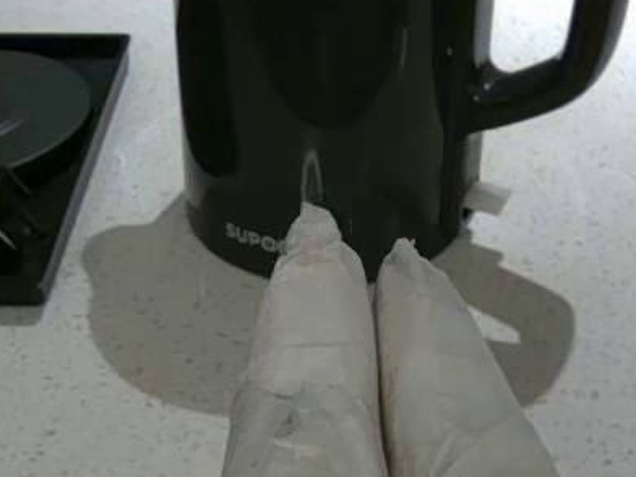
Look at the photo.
<question>Who's closer to the camera, the surface at (487,72) or the surface at (7,44)?</question>
<answer>surface at (487,72)</answer>
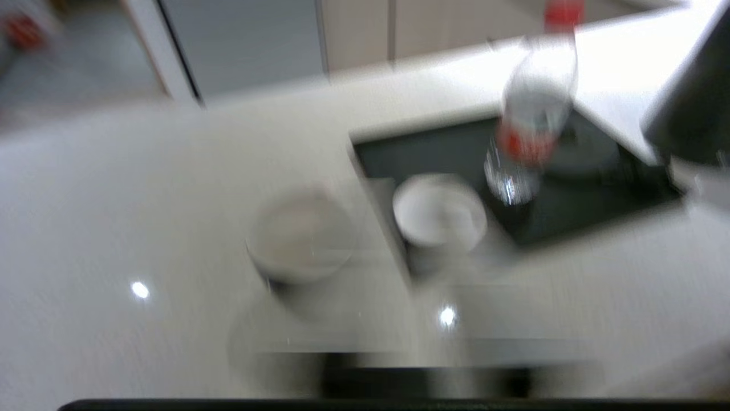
<question>Who's closer to the camera, the surface at (493,32) or the surface at (419,42)?</question>
<answer>surface at (493,32)</answer>
